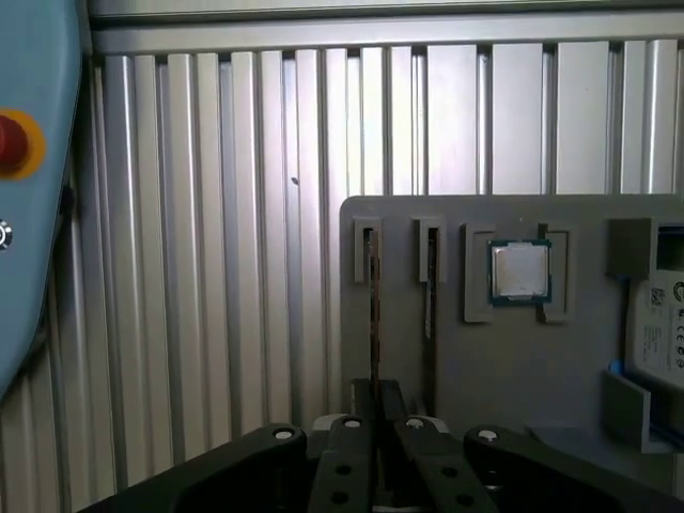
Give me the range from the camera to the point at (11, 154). Roughly 8.3in.
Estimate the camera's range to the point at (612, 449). About 10.3in.
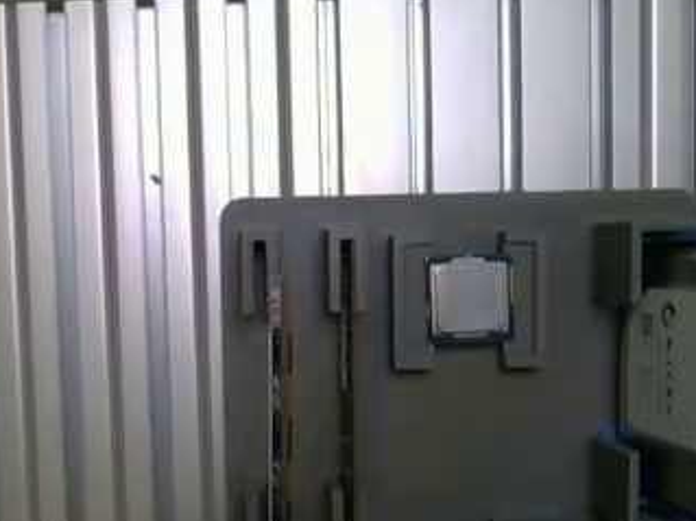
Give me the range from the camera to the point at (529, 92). Roughly 15.6in.
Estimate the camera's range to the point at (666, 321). About 13.8in.
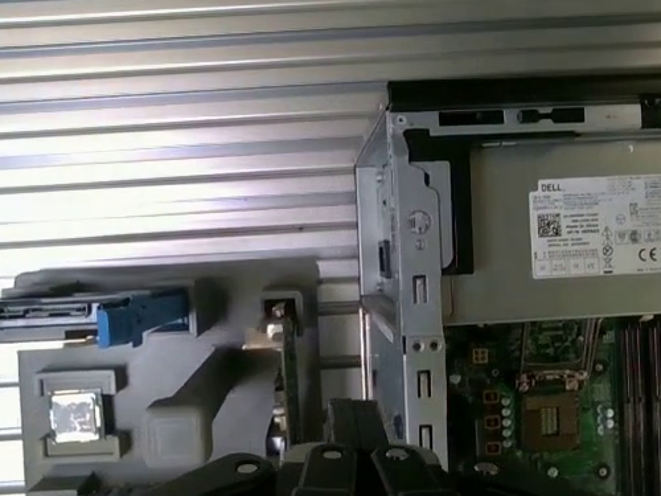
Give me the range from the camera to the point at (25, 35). Roughly 14.7in.
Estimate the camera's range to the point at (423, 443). About 8.2in.
